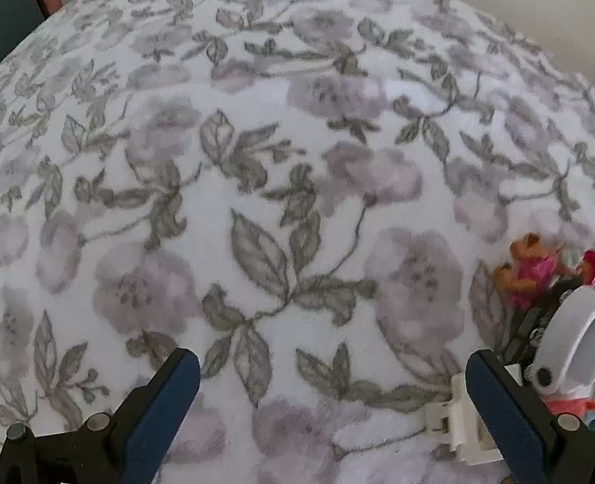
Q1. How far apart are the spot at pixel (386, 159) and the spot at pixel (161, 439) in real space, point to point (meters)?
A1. 0.20

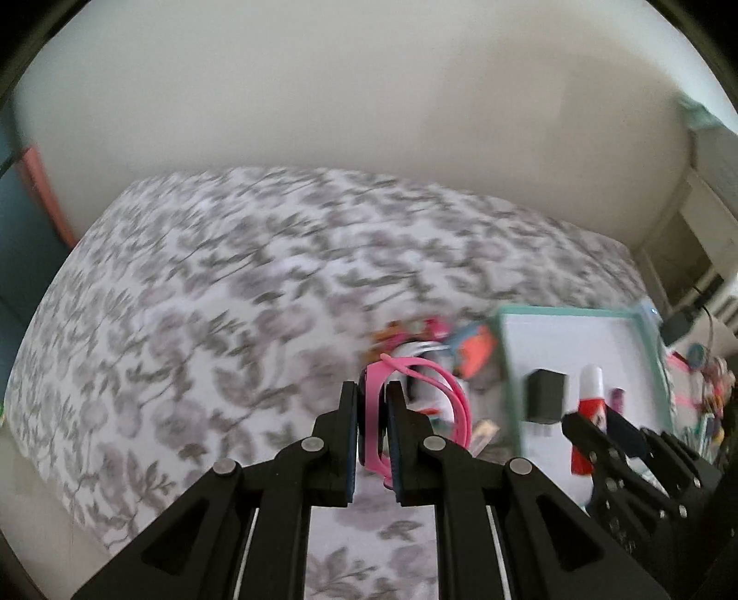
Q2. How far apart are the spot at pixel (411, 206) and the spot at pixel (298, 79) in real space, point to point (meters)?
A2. 0.32

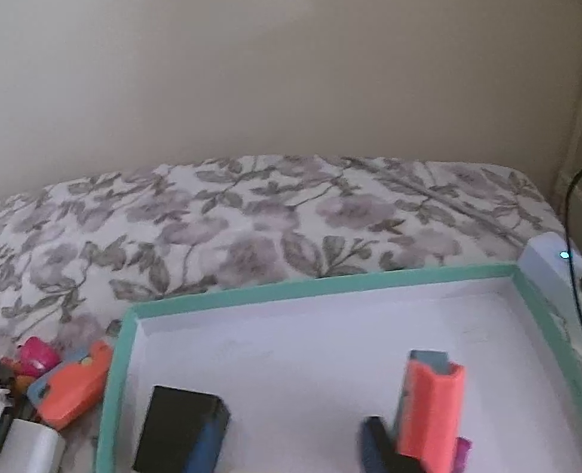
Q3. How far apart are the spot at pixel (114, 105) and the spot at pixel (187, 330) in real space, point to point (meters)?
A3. 0.38

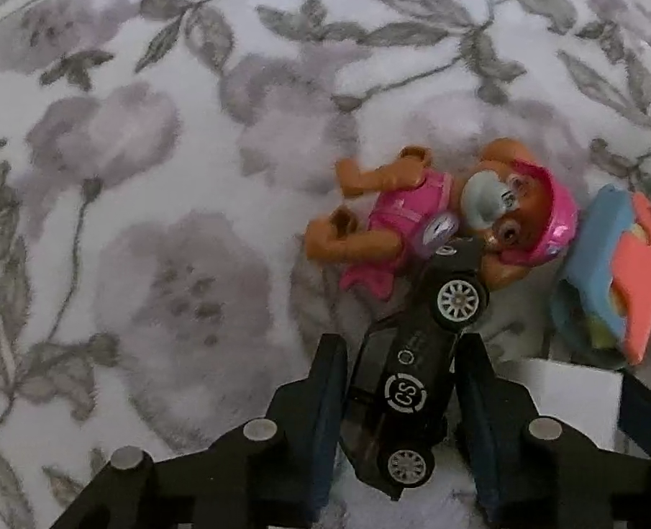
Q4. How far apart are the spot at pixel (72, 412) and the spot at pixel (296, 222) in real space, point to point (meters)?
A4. 0.10

